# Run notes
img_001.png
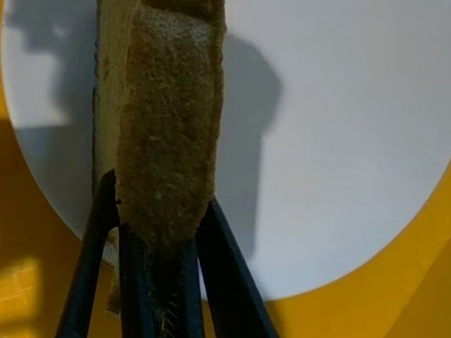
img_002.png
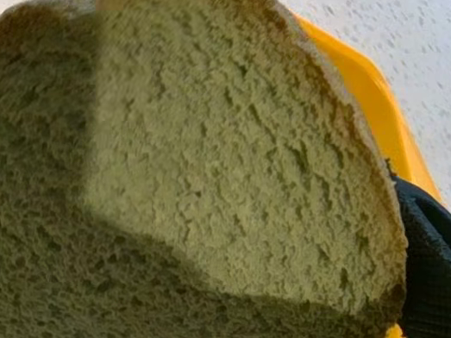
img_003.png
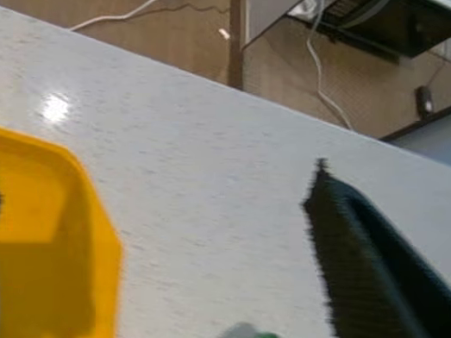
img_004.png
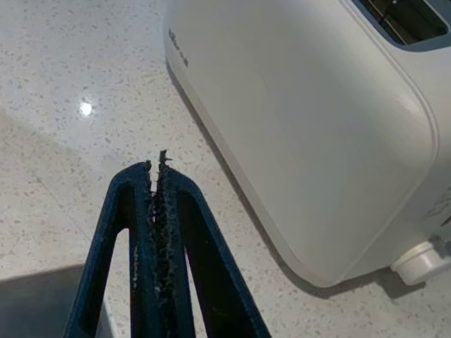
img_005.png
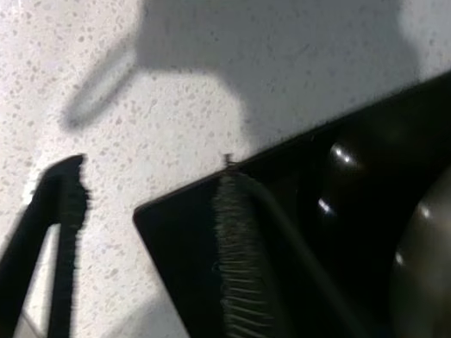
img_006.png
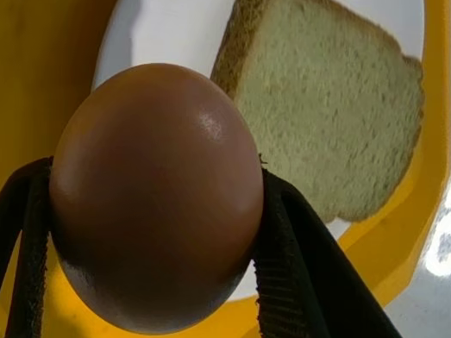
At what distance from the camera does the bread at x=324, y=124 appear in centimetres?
28.7cm.
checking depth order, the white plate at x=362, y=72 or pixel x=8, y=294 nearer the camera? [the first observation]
Pixel x=8, y=294.
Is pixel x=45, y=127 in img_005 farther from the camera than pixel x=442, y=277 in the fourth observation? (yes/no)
No.
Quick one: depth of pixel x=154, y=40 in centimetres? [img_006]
23.0cm.
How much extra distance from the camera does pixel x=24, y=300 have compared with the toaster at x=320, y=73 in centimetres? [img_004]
6.3cm.
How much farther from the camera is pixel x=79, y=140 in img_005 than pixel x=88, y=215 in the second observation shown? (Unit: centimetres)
24.9cm.
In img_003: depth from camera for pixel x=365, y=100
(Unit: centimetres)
220.5cm.
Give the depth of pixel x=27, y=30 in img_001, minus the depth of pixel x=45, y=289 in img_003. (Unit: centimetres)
-15.3cm.
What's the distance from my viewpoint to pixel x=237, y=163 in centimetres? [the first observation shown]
24.2cm.
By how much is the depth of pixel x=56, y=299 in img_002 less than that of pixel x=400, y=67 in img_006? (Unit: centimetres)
19.5cm.
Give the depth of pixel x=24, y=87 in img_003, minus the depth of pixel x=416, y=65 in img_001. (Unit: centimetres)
12.2cm.
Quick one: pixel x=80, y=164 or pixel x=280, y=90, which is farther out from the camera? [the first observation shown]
Pixel x=280, y=90.
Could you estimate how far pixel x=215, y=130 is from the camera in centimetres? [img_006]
10.4cm.
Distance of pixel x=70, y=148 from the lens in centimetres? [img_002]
10.3cm.
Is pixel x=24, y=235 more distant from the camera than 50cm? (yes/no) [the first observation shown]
No.
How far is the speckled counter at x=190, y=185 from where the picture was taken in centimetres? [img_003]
45.7cm.
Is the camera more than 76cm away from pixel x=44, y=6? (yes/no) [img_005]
No.
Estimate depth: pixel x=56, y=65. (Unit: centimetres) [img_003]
41.6cm.
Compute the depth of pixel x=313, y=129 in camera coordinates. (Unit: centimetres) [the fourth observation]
29.8cm.
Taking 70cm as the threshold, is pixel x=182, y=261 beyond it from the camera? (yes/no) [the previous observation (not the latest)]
No.
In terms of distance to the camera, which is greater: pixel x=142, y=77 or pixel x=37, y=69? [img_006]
Pixel x=37, y=69.
